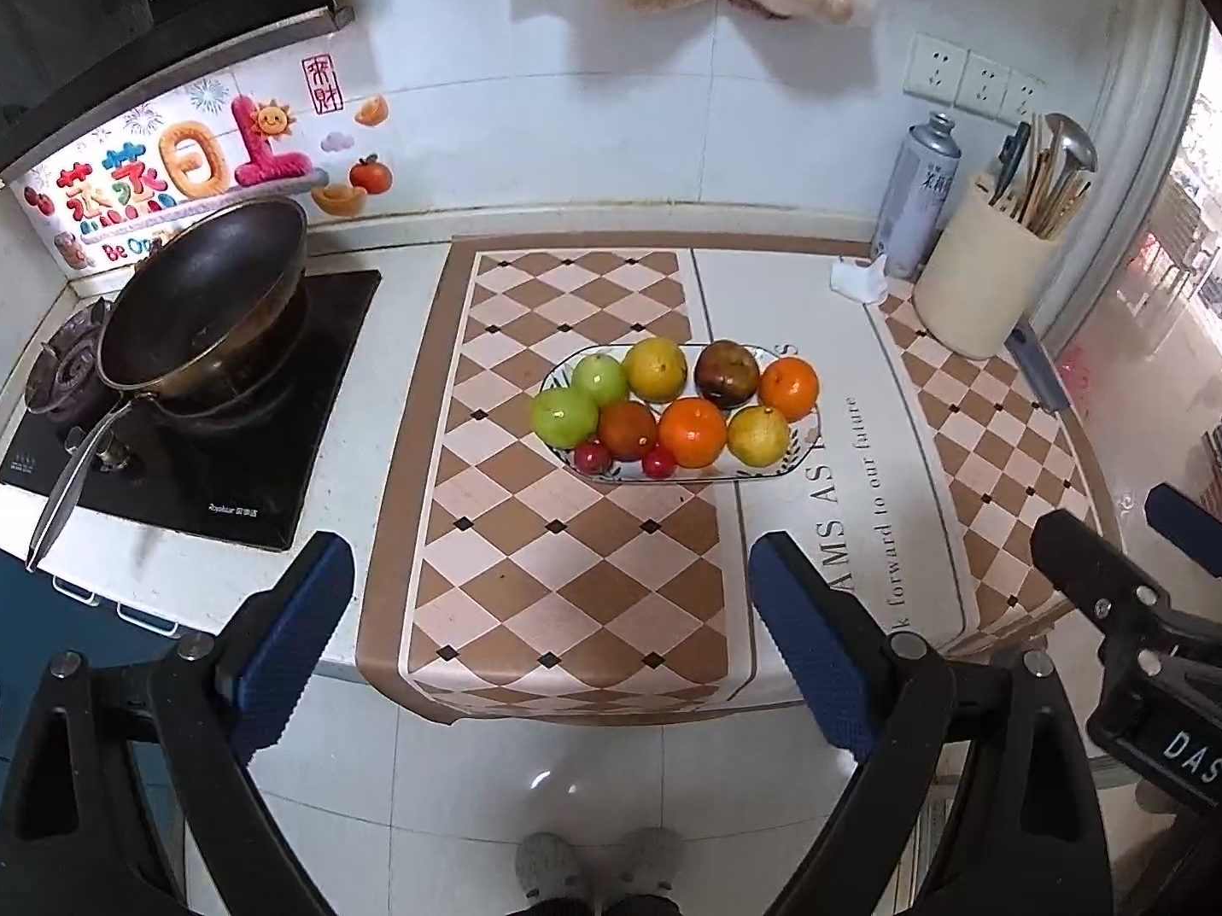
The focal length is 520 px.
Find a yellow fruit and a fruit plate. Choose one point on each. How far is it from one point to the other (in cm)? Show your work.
Yellow fruit: at (654, 366), depth ~ 47.6 cm
Fruit plate: at (725, 467), depth ~ 46.0 cm
Offset in the image plane ~ 11.4 cm
Depth offset = 47.6 - 46.0 = 1.6 cm
Straight-line distance = sqrt(offset in the image plane**2 + depth offset**2) = sqrt(11.4**2 + 1.6**2) = 11.5 cm
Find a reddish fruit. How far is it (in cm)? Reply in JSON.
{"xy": [659, 463], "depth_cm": 43.5}
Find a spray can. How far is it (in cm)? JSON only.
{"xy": [929, 154], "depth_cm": 47.2}
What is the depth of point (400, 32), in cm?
48.4
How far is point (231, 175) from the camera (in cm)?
62.8
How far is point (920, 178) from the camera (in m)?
0.50
